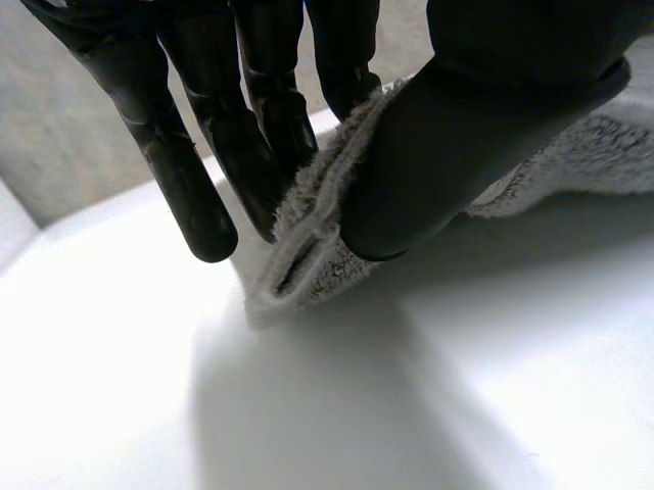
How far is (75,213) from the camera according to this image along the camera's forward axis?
613 mm

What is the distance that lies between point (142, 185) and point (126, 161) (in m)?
0.04

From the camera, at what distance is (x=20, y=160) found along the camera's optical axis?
0.57 m

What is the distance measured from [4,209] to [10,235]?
1.77 inches

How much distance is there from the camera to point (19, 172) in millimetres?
578

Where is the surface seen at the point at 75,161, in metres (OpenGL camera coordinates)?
(-0.378, 0.130, -0.594)

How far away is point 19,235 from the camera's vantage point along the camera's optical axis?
0.55 metres

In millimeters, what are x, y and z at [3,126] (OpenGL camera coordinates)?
(-450, 170, -552)

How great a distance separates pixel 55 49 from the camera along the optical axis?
0.54m

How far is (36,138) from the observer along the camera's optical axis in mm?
569

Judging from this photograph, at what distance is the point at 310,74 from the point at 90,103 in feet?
1.08

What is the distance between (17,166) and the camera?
1.888ft

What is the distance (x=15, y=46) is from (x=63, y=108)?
86mm

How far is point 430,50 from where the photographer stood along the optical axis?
688 mm

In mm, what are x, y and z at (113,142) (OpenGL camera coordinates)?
(-323, 160, -601)

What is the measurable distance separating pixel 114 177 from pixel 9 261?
18.8cm

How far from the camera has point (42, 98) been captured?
553mm
